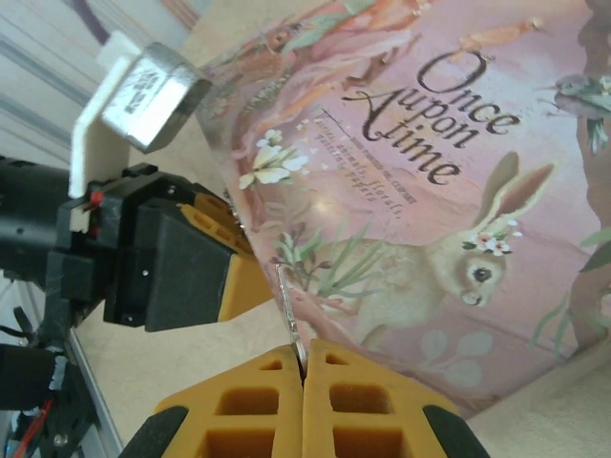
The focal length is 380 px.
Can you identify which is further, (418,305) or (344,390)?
(418,305)

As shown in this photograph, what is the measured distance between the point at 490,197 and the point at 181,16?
694mm

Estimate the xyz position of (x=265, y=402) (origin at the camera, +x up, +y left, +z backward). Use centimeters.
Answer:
(-3.4, 0.7, -7.3)

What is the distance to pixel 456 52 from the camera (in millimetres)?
186

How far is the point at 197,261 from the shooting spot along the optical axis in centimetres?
17.3

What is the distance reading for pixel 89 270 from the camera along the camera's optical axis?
0.150m

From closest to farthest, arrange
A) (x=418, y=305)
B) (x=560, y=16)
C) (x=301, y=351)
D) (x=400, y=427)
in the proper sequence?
(x=400, y=427) < (x=301, y=351) < (x=418, y=305) < (x=560, y=16)

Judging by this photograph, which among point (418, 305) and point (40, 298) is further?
point (40, 298)

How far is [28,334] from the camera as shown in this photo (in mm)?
465

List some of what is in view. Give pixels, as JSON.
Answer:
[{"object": "key", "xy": [288, 309]}]

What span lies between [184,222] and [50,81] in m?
0.579

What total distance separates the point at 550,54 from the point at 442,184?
7.7 centimetres

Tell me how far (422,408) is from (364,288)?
0.085m

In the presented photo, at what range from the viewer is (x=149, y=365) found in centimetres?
34.4

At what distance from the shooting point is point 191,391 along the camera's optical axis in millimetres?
69

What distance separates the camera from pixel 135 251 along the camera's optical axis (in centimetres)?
17.1

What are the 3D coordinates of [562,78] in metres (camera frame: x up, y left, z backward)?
(0.063, -0.111, -0.159)

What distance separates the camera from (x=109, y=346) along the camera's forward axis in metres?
0.393
